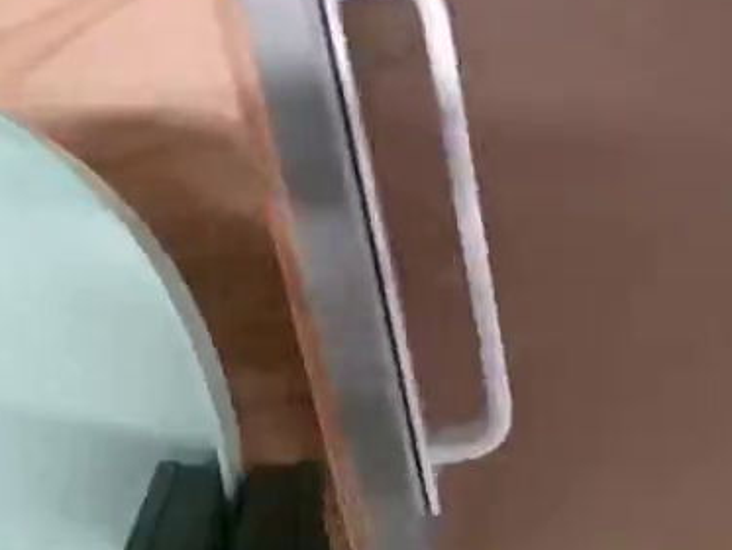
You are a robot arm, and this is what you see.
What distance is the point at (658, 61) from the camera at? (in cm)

About 47.0 cm

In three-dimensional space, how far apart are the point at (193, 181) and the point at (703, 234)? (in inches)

About 13.7 in

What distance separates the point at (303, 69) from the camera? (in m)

About 0.180 m

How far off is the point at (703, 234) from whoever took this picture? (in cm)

About 50.9 cm

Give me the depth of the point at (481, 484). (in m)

About 0.584 m

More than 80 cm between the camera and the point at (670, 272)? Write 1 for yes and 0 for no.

0

